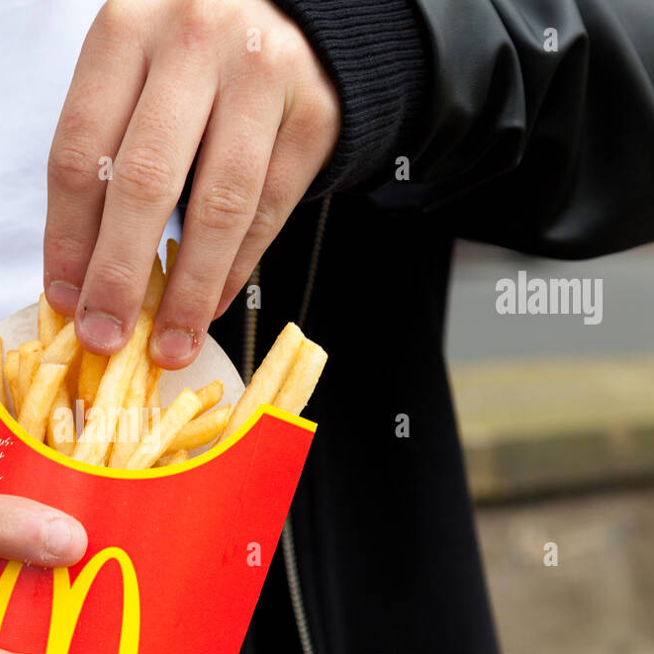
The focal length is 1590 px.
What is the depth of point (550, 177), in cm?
50.0
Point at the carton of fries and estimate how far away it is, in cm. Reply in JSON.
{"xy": [137, 516], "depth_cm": 41.0}
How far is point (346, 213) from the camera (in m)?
0.551
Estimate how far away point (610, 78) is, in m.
0.489
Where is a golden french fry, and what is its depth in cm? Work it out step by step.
Pixel: (112, 394)
Opposite edges: (85, 462), (146, 312)
Apparent size = sqrt((146 - 85)**2 + (462 - 312)**2) = 162 px
Real size ~ 4.2 cm
Distance = focal length * real size / apparent size = 1590 * 4.2 / 162 = 41.2 cm
